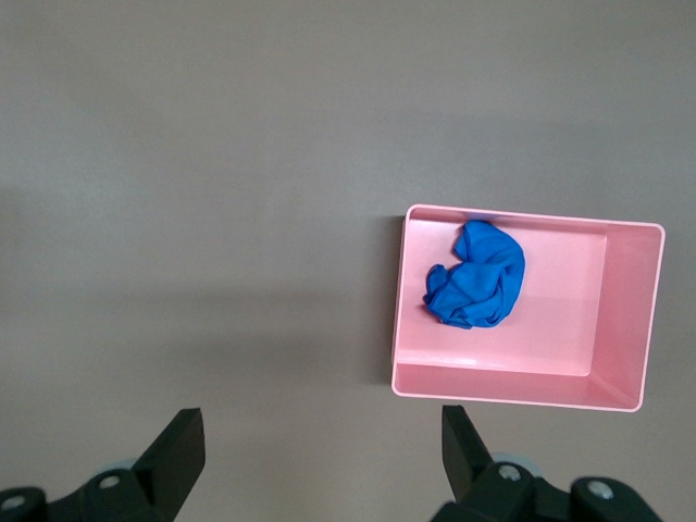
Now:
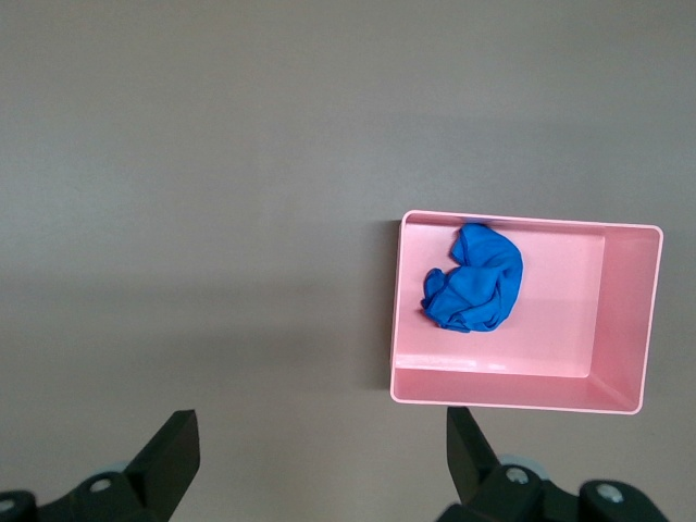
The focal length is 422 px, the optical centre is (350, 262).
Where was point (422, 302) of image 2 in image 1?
[424, 298]
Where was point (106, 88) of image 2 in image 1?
[113, 80]
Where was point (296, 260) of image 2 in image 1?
[300, 254]
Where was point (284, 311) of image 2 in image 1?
[287, 305]
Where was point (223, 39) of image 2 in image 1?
[231, 34]
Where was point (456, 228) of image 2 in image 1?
[459, 225]
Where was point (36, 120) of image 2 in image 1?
[44, 111]
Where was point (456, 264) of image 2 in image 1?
[458, 261]
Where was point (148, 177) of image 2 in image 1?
[154, 170]
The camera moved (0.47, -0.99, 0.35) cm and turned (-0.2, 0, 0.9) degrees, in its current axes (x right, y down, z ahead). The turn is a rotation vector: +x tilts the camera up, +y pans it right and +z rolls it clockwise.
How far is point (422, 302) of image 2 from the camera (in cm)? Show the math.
In image 1: (424, 298)
Lens distortion: small
Corrected for the turn = (424, 298) rotated by (0.2, 0, -0.9) degrees = (425, 295)
Shift in y = 295 − 302 = -7 px, too small to triangulate
Estimated depth ≈ 61.8 cm
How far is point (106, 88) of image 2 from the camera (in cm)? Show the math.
In image 1: (113, 80)
Lens distortion: small
Corrected for the turn = (113, 80) rotated by (0.2, 0, -0.9) degrees = (110, 82)
Shift in y = 82 − 88 = -6 px, too small to triangulate
Estimated depth ≈ 59.2 cm
